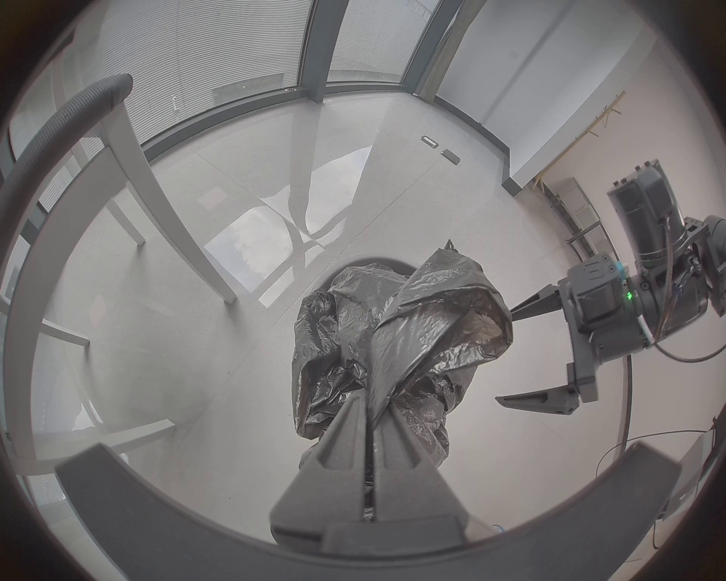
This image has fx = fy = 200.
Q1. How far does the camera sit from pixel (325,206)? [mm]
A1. 590 millimetres.

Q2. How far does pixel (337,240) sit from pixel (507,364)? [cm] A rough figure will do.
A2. 72 centimetres.

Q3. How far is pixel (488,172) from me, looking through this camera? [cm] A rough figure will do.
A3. 115 centimetres.

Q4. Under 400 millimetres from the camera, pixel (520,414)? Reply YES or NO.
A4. NO.

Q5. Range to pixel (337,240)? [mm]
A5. 553 millimetres.

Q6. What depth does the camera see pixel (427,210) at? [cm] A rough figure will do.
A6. 72 centimetres.

